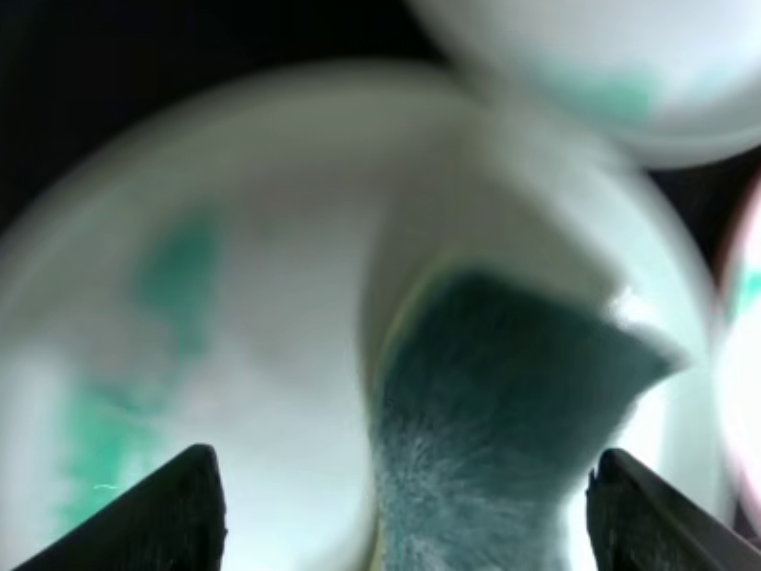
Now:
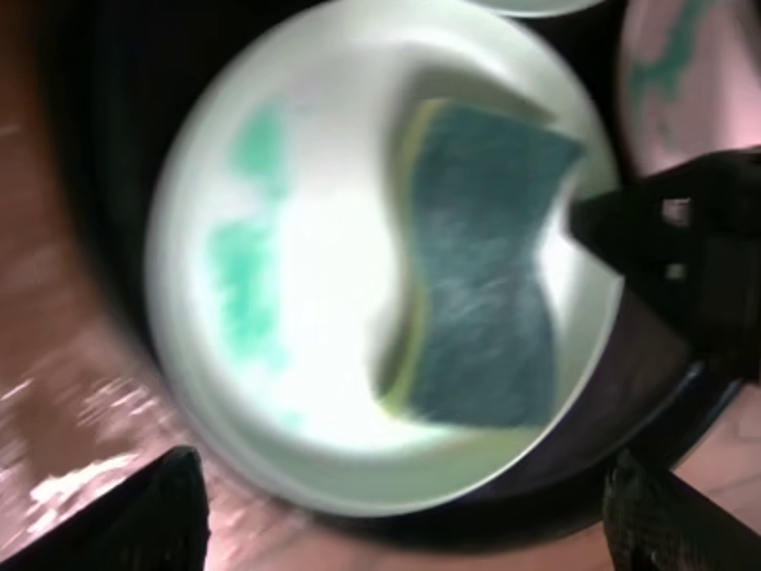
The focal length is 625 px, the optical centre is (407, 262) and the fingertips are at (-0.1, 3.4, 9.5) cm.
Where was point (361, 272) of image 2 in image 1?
[309, 494]
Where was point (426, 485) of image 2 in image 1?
out of view
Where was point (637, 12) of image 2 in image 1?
out of view
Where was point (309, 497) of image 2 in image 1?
out of view
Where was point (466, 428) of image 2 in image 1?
out of view
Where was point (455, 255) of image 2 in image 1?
[440, 505]
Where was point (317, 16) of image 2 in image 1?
[303, 95]
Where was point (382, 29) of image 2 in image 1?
[398, 135]
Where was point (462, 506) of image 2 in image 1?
out of view
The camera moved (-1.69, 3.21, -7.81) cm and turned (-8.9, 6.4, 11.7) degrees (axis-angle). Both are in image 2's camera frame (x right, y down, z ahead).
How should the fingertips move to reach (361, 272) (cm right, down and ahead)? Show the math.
Match in image 1: (309, 494)
Lens distortion: small
With the camera's turn undone = (309, 494) rotated by (8.9, -6.4, -11.7) degrees = (281, 414)
Disparity in y = 414 - 272 = 142 px
Pixels from centre = 414 - 262 = 152 px
Depth = (focal length · move down - pixels from centre · move ahead) / disparity = (625 · 3.21 - 152 · (-7.81)) / 142 = (2006.25 - (-1187.12)) / 142 = 3193.37 / 142 = 22.5 cm
Right of the camera = (x - centre x) · depth / focal length = (361 - 407) · 22.5 / 625 = -1.7 cm
Down from the camera = (y - centre y) · depth / focal length = (272 - 262) · 22.5 / 625 = 0.4 cm
From the fingertips = (right, down, depth) - fingertips = (-1.7, 0.4, 22.5) - (-0.1, 3.4, 9.5) = (-1.6, -3.0, 13.0) cm
Between the fingers? no
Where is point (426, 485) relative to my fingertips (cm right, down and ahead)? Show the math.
Match in image 1: out of view, so can't triangulate
Estimated depth ≈ 23.7 cm
Right of the camera = (x - centre x) · depth / focal length = (426 - 407) · 23.7 / 625 = 0.7 cm
Down from the camera = (y - centre y) · depth / focal length = (485 - 262) · 23.7 / 625 = 8.5 cm
From the fingertips = (right, down, depth) - fingertips = (0.7, 8.5, 23.7) - (-0.1, 3.4, 9.5) = (0.8, 5.1, 14.2) cm
Between the fingers? no
